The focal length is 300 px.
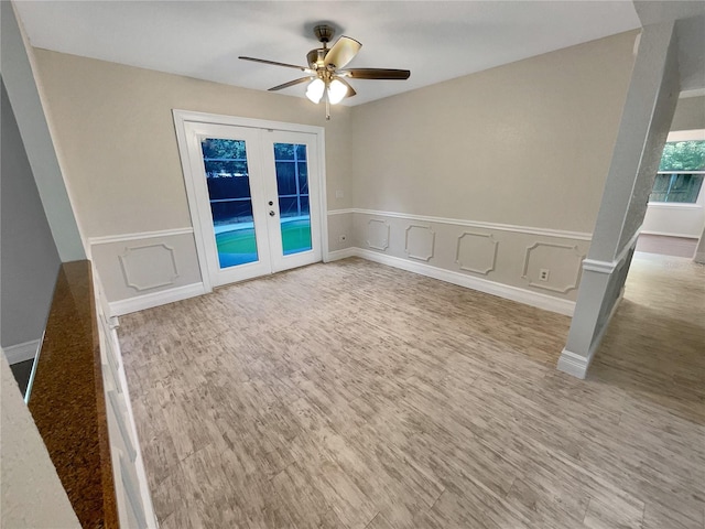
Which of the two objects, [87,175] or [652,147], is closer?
[652,147]

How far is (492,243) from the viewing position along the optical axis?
3.40 meters

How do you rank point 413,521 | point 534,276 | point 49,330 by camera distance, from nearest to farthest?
point 49,330, point 413,521, point 534,276

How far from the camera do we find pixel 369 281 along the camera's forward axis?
13.1 ft

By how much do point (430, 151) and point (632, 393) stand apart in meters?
2.99

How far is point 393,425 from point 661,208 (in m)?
7.98

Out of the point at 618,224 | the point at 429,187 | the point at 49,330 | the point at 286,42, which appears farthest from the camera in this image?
the point at 429,187

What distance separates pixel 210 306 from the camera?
3279 mm

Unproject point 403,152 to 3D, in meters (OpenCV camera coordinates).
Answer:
(0.69, -1.50, 4.02)

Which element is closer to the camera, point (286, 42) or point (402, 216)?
point (286, 42)

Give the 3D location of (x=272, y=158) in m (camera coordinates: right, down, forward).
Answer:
(-1.04, -1.38, 3.89)

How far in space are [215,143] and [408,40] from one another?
230 cm

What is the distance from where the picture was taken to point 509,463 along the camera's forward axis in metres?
1.56

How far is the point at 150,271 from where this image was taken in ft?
10.6

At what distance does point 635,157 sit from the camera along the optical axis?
69.1 inches

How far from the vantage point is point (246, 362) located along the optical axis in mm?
2367

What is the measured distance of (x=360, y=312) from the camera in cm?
315

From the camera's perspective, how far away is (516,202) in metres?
3.12

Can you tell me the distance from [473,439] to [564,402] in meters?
0.73

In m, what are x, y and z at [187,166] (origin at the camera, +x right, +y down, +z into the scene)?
(-1.77, -1.05, 3.22)

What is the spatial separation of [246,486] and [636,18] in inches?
147

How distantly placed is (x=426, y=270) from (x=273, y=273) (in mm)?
2169

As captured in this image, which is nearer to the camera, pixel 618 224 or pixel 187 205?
pixel 618 224
